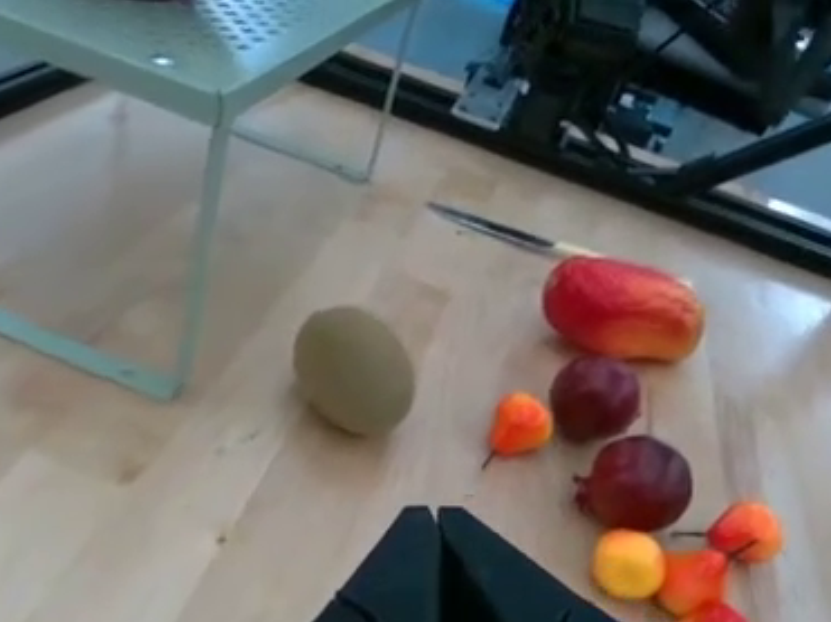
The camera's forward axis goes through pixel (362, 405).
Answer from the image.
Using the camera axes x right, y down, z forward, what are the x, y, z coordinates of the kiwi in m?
(-0.004, -0.019, 0.346)
